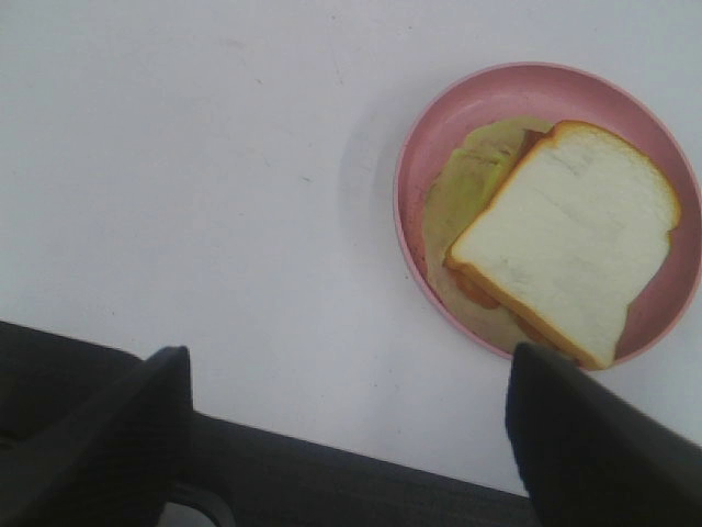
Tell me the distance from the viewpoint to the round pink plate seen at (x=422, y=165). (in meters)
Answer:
Around 0.383 meters
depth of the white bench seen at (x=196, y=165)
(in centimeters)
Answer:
Around 37.7 centimeters
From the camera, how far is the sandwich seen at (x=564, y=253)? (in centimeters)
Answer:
Around 32.9 centimeters
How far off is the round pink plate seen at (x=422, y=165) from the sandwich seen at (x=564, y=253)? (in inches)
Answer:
Around 4.4 inches
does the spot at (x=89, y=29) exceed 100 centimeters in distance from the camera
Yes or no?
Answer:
No
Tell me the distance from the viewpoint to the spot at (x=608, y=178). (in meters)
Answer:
Around 0.344 meters
